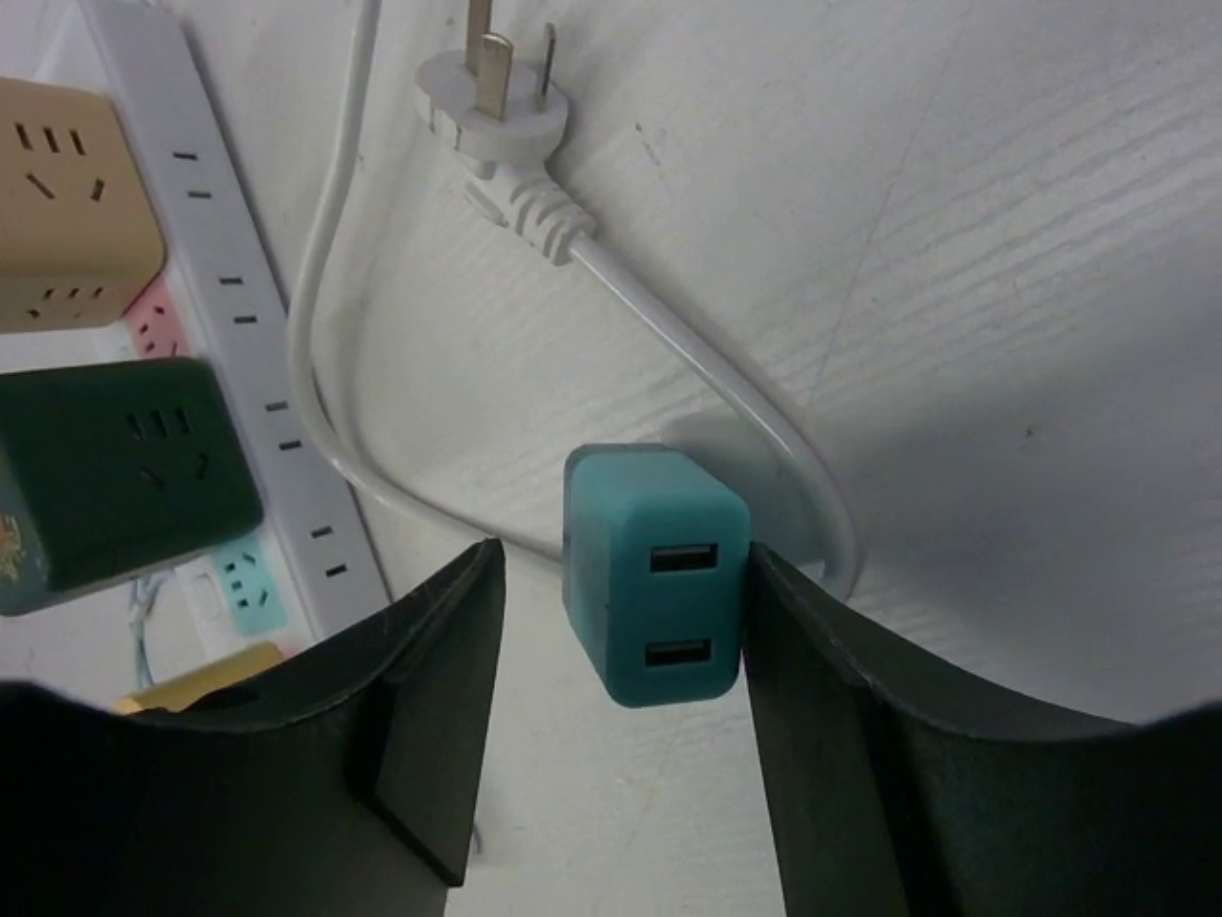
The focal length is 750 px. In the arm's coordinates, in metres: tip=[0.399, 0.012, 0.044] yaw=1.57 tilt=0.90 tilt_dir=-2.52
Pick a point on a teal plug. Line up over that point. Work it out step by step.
Teal plug: at (655, 530)
Going straight down, the gripper lands at: (619, 560)
Offset right in the image ~ 0.018 m
Offset up in the image ~ 0.012 m
Image right, in the arm's axes = (cos(yaw), sin(yaw)) = (cos(1.57), sin(1.57)) = (0.001, 1.000)
Image up, in the arm's axes = (-sin(yaw), cos(yaw)) = (-1.000, 0.001)
Move = offset right * image right + offset up * image up = 0.018 * (0.001, 1.000) + 0.012 * (-1.000, 0.001) = (-0.012, 0.018) m
Goal = tip + move = (0.399, 0.012) + (-0.012, 0.018) = (0.387, 0.030) m
Distance to move = sqrt((-0.012)**2 + 0.018**2) = 0.022 m
Lined up before moving (within 0.02 m)? 0.022 >= 0.02, so no
